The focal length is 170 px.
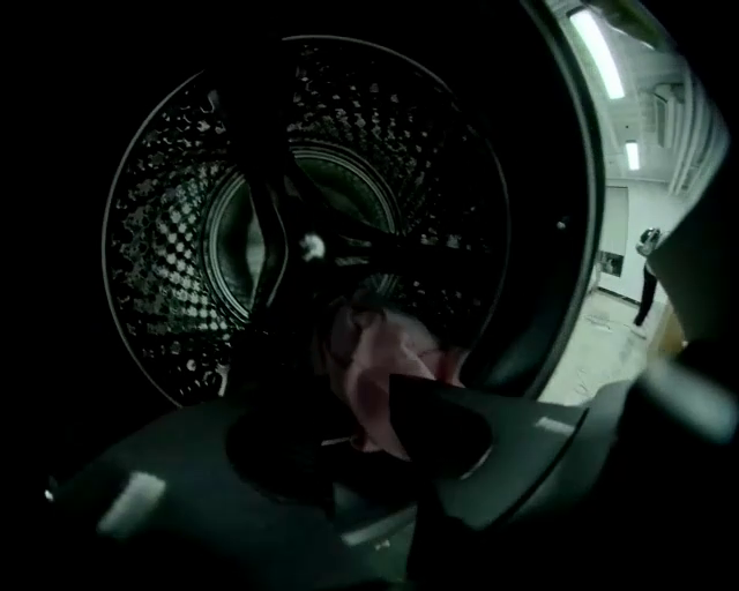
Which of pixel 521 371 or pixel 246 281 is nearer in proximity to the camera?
pixel 521 371

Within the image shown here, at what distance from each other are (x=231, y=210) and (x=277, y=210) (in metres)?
0.106

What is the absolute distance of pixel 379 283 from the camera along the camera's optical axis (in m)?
0.545

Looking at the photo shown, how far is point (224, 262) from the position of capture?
1.086 feet

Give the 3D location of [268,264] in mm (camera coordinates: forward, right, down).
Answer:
(377, -229, -67)

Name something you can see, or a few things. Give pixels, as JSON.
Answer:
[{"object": "crumpled pink garment", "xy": [383, 367]}, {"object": "perforated steel drum", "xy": [162, 253]}]

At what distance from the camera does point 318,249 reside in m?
0.448

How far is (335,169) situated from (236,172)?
235 millimetres

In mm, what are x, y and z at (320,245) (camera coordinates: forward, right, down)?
(447, -121, -128)

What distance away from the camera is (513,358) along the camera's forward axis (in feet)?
0.494

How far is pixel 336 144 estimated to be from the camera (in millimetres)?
339

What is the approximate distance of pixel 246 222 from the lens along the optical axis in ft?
1.080

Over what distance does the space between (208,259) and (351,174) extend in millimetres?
407

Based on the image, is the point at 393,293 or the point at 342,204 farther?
the point at 393,293

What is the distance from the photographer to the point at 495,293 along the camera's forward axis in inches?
7.40

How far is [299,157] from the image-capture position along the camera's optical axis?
0.331 meters

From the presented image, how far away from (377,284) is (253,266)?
0.348m

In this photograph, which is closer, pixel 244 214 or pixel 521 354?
pixel 521 354
